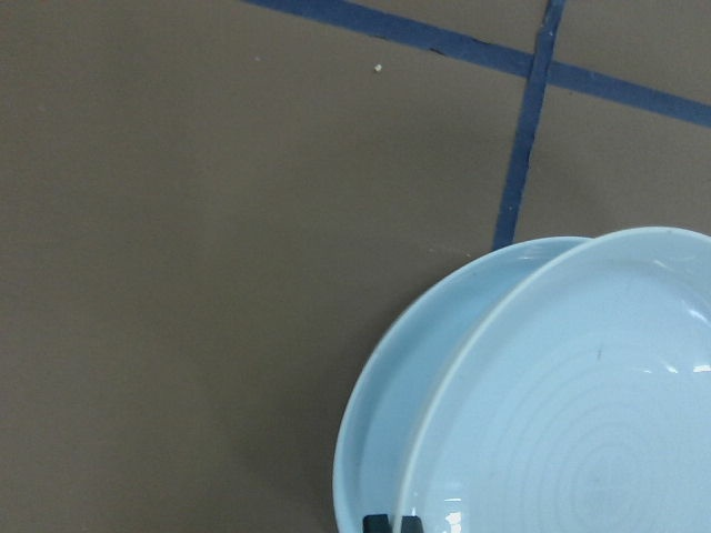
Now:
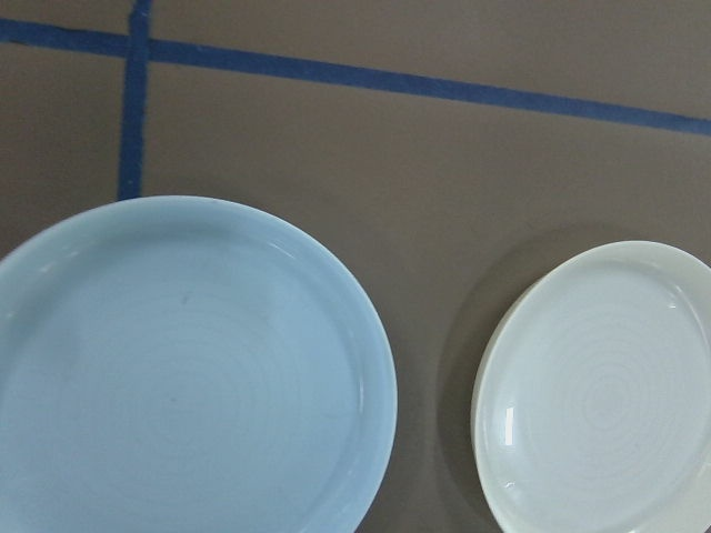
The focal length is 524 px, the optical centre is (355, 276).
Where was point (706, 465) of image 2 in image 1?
out of view
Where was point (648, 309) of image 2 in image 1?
out of view
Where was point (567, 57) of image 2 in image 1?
out of view
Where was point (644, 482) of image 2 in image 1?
out of view
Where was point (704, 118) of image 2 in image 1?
out of view
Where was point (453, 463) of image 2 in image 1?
out of view
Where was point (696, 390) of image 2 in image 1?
out of view
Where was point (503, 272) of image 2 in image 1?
out of view
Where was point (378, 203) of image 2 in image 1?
out of view
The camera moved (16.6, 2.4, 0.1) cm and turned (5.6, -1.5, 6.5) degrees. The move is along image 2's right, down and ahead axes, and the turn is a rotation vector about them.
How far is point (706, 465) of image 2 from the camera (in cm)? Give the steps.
Same point in image 1: out of view, so can't triangulate
Depth by eye ≈ 29.6 cm
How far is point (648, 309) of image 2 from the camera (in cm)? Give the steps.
Same point in image 1: out of view, so can't triangulate
Depth by eye ≈ 28.4 cm
